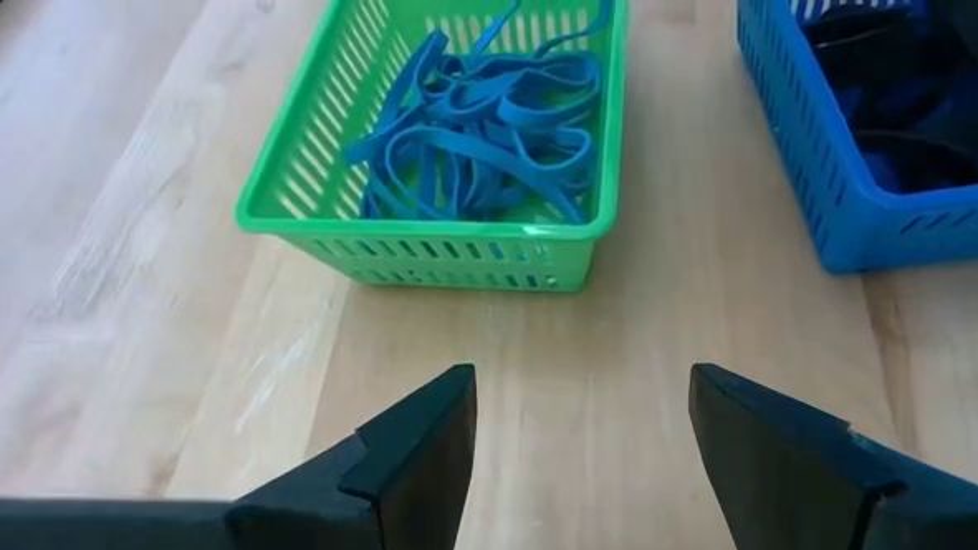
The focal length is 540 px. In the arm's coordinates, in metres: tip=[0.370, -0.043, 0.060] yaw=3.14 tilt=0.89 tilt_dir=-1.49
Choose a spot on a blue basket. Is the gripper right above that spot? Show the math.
Blue basket: pixel (877, 229)
Spot straight below the gripper: (589, 474)
Offset right in the picture ≈ 0.083 m
Offset up in the picture ≈ 0.053 m
Picture right, in the arm's axes = (cos(yaw), sin(yaw)) = (cos(3.14), sin(3.14)) = (-1.000, 0.002)
Picture up, in the arm's axes = (-sin(yaw), cos(yaw)) = (-0.002, -1.000)
Move = offset right × picture right + offset up × picture up = 0.083 × (-1.000, 0.002) + 0.053 × (-0.002, -1.000) = (-0.083, -0.053) m
New position = tip + move = (0.370, -0.043) + (-0.083, -0.053) = (0.287, -0.096) m
Distance to move = √((-0.083)² + (-0.053)²) = 0.098 m
Lined up (within 0.02 m)? 0.098 ≥ 0.02, so no
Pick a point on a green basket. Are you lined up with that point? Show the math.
Green basket: pixel (520, 254)
Spot straight below the gripper: (589, 474)
Offset right in the picture ≈ -0.017 m
Offset up in the picture ≈ 0.057 m
Picture right, in the arm's axes = (cos(yaw), sin(yaw)) = (cos(3.14), sin(3.14)) = (-1.000, 0.002)
Picture up, in the arm's axes = (-sin(yaw), cos(yaw)) = (-0.002, -1.000)
Move = offset right × picture right + offset up × picture up = -0.017 × (-1.000, 0.002) + 0.057 × (-0.002, -1.000) = (0.017, -0.057) m
New position = tip + move = (0.370, -0.043) + (0.017, -0.057) = (0.387, -0.100) m
Distance to move = √(0.017² + (-0.057)²) = 0.059 m
Lined up (within 0.02 m)? 0.059 ≥ 0.02, so no
